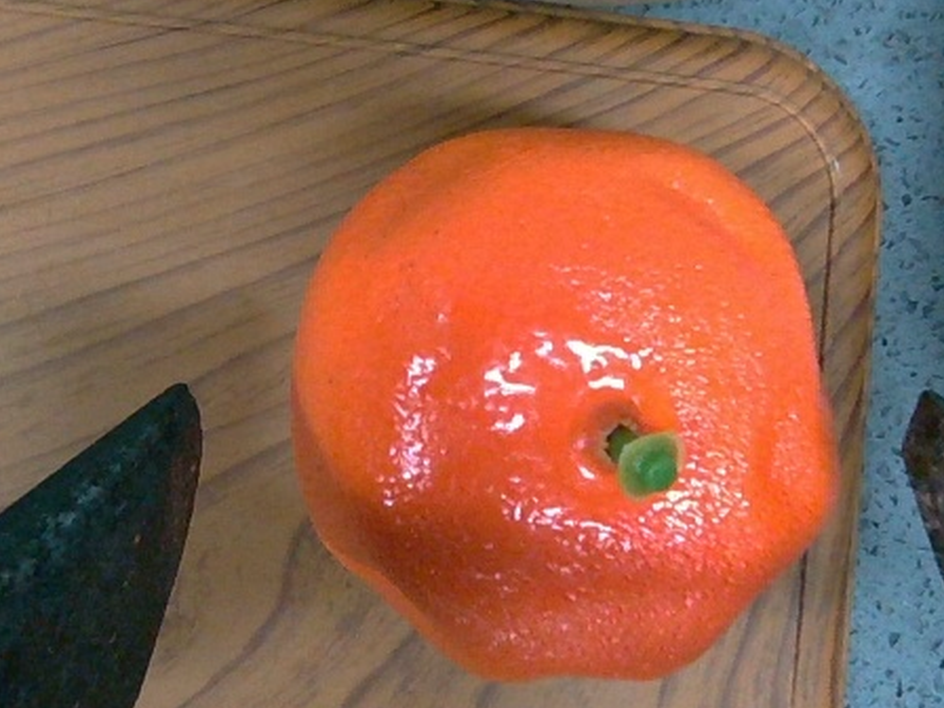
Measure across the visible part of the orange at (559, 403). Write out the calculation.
Physical size ≈ 6.4 cm
Opposite edges: (293, 408), (824, 399)
Apparent size = √((824 - 293)² + (408 - 399)²) = 531 px
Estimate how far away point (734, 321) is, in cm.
9.5
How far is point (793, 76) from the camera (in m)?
0.156
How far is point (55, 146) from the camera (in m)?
0.143
